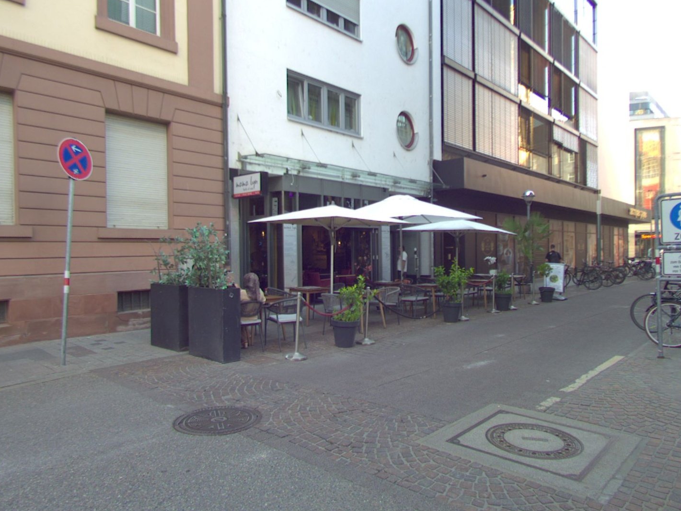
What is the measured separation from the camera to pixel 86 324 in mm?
8555

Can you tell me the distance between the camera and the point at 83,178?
6.95m

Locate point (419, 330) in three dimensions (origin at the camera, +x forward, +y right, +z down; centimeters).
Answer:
(956, 158, 145)

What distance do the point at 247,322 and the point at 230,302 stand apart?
2.28ft

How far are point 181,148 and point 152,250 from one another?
7.06 feet

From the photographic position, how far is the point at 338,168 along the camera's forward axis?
44.1 feet

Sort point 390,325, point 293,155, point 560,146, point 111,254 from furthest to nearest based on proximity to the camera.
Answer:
point 560,146, point 293,155, point 390,325, point 111,254

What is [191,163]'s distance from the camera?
1013 centimetres

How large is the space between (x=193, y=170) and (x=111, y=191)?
1.72 metres

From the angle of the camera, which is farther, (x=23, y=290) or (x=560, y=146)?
(x=560, y=146)

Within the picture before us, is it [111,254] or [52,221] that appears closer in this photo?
[52,221]

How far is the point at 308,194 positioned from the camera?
1262 cm

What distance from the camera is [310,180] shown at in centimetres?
1281

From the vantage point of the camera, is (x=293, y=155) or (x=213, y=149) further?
(x=293, y=155)

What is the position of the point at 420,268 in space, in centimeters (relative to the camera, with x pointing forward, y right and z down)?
(1706, 285, 45)

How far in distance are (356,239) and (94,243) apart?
27.3 ft

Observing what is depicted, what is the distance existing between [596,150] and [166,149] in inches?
1204

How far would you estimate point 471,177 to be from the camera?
16543 millimetres

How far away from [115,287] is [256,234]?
24.4 ft

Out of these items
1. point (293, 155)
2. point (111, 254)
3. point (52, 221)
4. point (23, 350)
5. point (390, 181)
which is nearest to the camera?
point (23, 350)

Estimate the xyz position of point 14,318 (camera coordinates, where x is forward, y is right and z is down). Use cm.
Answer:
(777, -527, 99)

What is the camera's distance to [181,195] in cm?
998

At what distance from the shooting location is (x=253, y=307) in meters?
7.18
